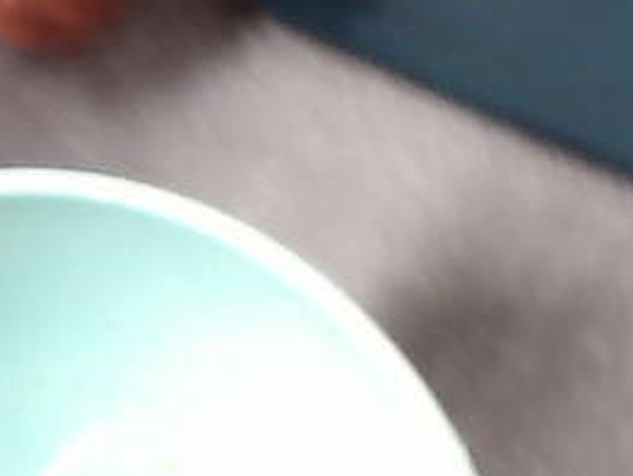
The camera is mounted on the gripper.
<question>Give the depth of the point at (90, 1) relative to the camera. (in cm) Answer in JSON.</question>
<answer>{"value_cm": 27.2}</answer>
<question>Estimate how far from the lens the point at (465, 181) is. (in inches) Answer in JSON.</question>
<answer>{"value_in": 9.5}</answer>
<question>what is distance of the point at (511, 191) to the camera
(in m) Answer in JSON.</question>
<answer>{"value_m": 0.237}</answer>
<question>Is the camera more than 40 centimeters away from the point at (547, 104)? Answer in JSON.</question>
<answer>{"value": false}</answer>
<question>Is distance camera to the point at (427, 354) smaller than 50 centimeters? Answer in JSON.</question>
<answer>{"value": true}</answer>
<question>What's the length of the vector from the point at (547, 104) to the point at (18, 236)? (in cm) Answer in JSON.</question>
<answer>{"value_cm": 13.8}</answer>
